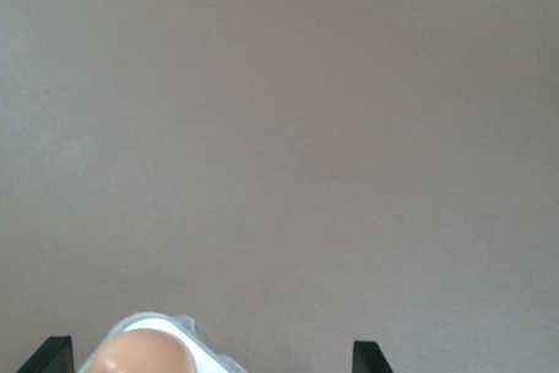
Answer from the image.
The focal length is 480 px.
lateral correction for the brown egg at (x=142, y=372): Left.
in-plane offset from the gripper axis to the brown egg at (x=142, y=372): Left by 31 millimetres, then down by 21 millimetres.
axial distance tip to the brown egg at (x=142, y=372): 24 millimetres.
